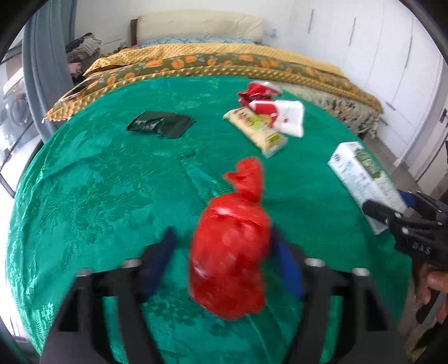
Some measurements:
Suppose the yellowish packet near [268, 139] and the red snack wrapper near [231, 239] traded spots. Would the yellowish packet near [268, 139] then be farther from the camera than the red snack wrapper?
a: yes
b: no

b

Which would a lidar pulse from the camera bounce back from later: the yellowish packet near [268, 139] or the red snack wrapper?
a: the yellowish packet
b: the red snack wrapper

a

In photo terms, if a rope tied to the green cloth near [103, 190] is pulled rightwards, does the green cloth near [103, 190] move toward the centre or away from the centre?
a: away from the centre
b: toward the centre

b

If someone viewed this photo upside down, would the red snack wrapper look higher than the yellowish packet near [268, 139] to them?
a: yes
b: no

a

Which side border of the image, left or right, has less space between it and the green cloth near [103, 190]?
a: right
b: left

b

